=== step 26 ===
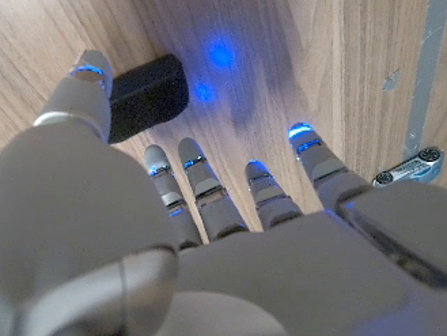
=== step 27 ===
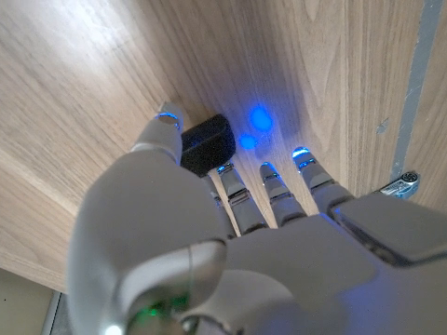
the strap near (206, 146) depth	16.2 cm
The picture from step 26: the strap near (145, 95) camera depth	17.3 cm
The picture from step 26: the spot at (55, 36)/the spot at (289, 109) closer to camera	the spot at (55, 36)
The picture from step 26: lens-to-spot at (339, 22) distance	23.2 cm
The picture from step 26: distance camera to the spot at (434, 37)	27.8 cm
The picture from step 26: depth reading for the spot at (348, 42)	24.6 cm
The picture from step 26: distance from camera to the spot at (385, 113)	31.4 cm
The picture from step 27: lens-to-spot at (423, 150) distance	30.8 cm
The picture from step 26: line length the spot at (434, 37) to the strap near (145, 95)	23.9 cm
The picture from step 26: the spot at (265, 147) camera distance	28.1 cm
